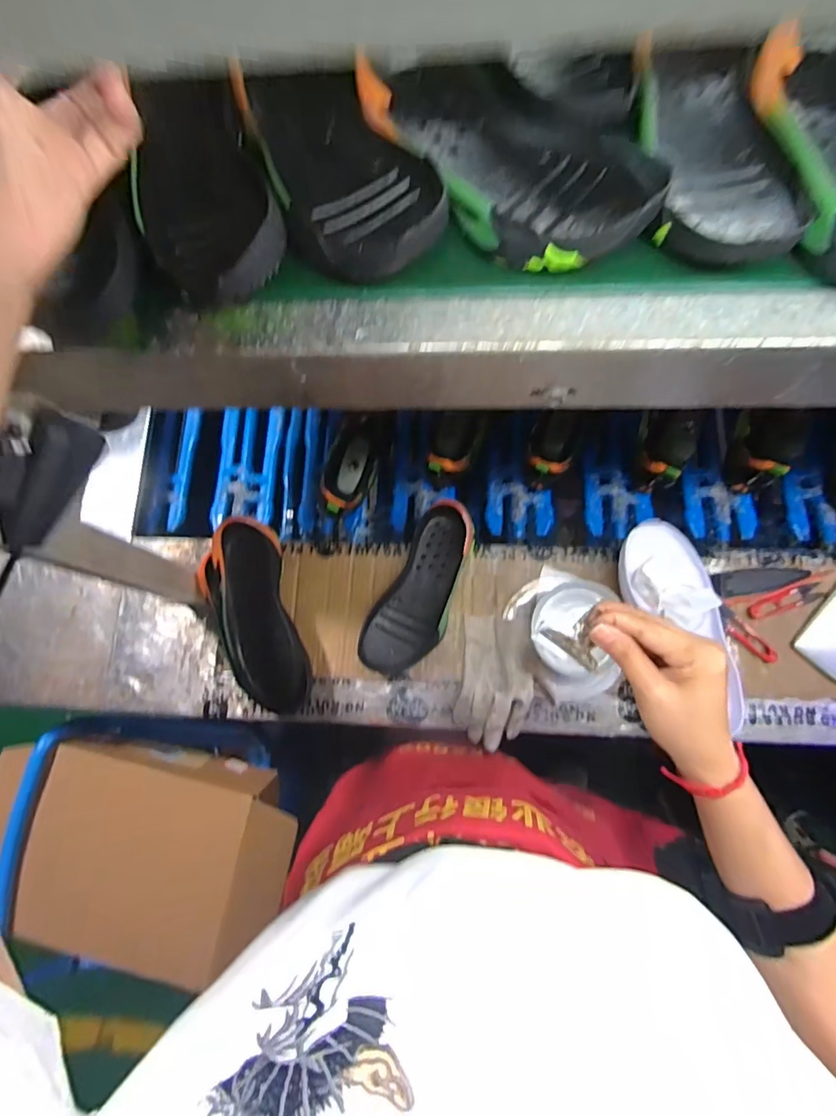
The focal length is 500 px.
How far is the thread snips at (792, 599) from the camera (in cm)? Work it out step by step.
Opposite edges: (747, 617), (828, 590)
Physical size ≈ 10.7 cm
Size in the image = √((828 − 747)² + (617 − 590)²) = 85 px
Distance from the camera = focal length × physical size / size in the image = 500 × 10.7 / 85 = 62.9 cm
